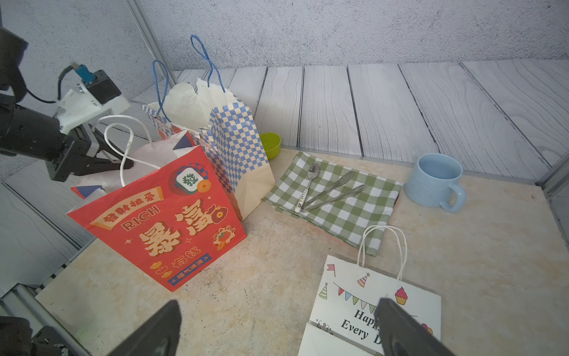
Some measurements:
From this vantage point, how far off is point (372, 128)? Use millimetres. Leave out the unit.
569
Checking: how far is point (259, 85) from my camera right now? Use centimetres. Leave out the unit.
65.6
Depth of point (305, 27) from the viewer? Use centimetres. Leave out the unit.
51.3
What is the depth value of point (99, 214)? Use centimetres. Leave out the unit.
28.7
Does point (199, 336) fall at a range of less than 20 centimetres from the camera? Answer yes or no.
no
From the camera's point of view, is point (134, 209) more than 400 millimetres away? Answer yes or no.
no
